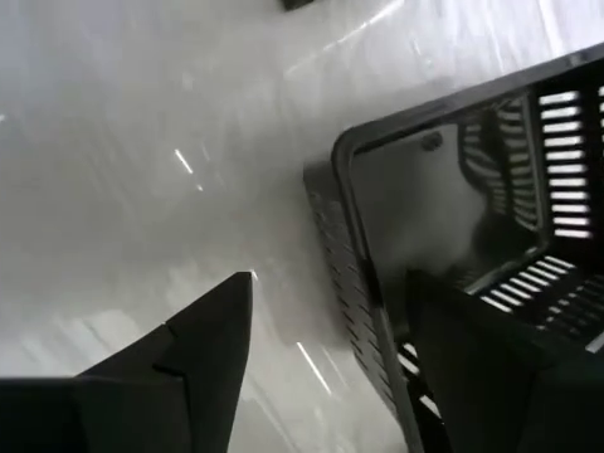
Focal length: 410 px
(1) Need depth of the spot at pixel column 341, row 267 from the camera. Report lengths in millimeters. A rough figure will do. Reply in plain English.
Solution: Its depth is about 150 millimetres.
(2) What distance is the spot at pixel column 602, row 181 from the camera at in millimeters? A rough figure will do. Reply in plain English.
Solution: About 186 millimetres from the camera.
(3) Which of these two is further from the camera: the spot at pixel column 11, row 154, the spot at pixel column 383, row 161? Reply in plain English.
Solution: The spot at pixel column 383, row 161.
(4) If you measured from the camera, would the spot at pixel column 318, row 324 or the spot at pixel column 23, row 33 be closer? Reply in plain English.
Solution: Closer: the spot at pixel column 23, row 33
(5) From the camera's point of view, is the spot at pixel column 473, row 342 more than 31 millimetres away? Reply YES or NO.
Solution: YES
